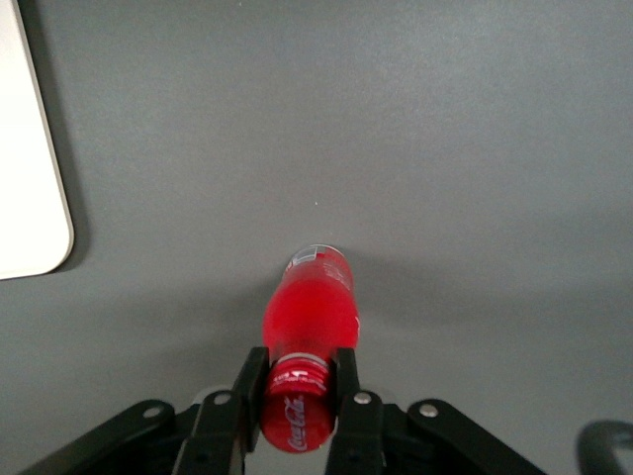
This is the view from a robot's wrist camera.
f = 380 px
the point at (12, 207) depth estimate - 11.6 in
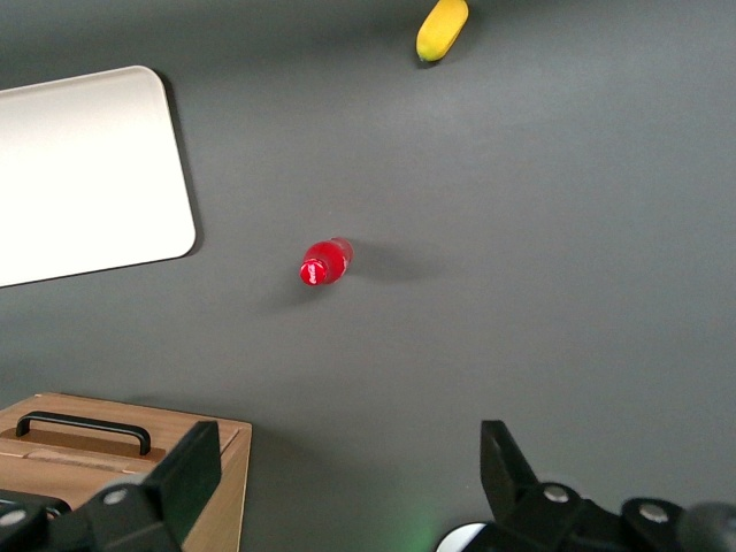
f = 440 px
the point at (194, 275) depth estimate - 25.3 in
